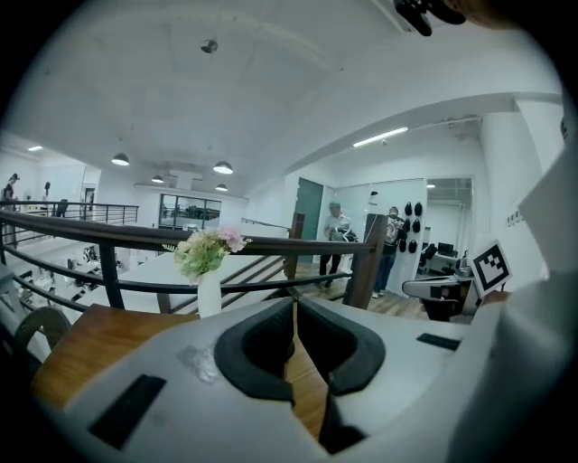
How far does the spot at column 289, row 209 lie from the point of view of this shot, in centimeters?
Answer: 331.9 centimeters
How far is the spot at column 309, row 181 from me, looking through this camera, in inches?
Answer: 140.1 inches
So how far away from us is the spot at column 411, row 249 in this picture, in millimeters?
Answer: 2085 millimeters
